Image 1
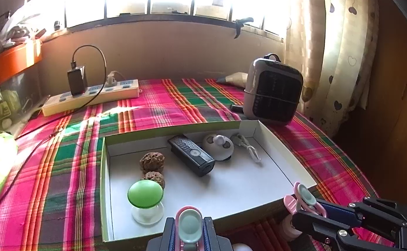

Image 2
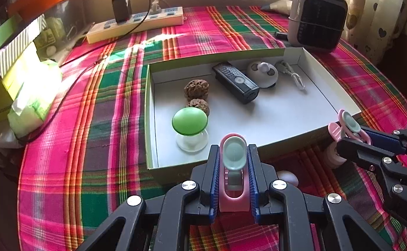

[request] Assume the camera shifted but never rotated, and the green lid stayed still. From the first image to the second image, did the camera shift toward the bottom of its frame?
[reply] Yes.
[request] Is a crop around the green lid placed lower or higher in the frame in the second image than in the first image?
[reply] Higher.
